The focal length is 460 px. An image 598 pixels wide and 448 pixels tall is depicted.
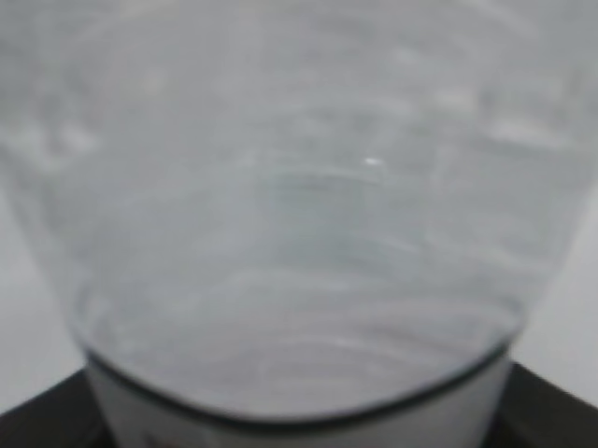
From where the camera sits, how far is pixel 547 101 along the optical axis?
1.132 ft

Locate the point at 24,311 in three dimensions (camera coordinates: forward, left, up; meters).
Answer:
(0.266, 0.159, -0.060)

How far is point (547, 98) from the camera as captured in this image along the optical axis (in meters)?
0.35

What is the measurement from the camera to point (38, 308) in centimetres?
26.8

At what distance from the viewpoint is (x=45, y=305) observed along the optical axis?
0.27 meters

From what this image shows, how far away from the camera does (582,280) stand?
9.97 inches

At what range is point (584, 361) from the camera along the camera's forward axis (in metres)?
0.21

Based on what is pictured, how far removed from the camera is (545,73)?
0.35 meters

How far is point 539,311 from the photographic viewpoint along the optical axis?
239 mm

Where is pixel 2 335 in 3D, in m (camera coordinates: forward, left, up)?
(0.254, 0.164, -0.071)

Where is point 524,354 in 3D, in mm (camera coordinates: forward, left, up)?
(220, -107, -70)

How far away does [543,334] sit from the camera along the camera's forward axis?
0.23m
